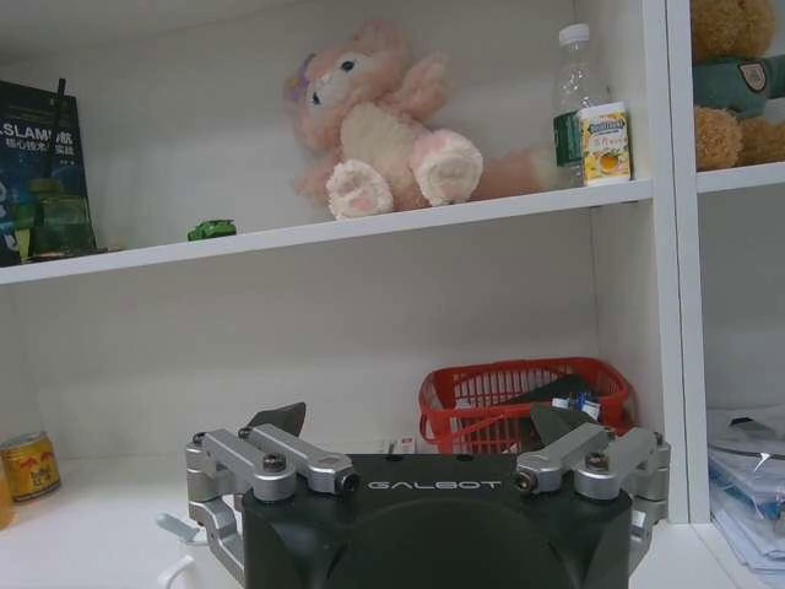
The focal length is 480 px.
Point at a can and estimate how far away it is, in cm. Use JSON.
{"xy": [28, 454], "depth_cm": 70.9}
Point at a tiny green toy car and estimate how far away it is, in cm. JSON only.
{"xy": [218, 227], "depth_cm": 57.5}
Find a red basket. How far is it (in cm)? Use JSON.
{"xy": [486, 428], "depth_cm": 56.0}
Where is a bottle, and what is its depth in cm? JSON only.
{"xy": [579, 88], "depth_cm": 52.6}
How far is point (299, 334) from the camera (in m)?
0.765
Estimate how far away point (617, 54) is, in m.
0.494
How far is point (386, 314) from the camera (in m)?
0.740
